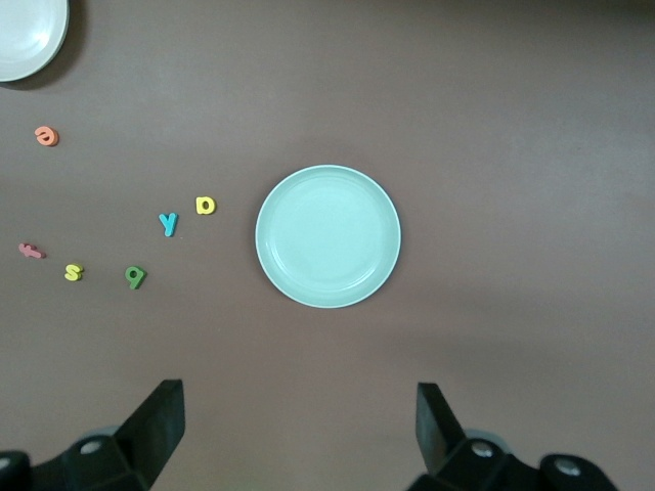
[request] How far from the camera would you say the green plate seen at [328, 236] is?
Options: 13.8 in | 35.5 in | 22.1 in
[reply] 22.1 in
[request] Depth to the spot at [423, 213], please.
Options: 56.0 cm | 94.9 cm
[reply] 56.0 cm
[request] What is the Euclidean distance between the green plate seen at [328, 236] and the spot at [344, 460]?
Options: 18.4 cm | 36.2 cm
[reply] 36.2 cm
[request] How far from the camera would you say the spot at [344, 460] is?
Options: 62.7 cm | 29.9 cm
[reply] 62.7 cm
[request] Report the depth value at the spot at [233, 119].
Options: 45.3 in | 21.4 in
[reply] 21.4 in
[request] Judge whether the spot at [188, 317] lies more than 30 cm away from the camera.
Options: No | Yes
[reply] Yes
